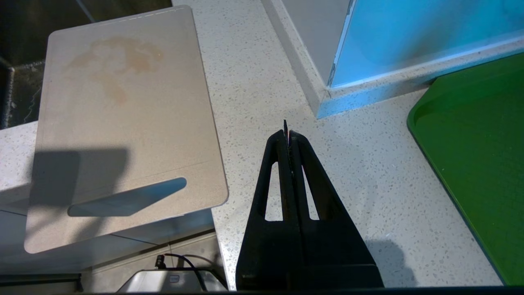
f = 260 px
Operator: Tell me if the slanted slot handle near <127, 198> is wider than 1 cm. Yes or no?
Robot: Yes
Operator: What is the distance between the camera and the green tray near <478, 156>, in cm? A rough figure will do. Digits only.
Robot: 35
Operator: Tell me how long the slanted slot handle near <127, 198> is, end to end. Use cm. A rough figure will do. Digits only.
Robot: 13
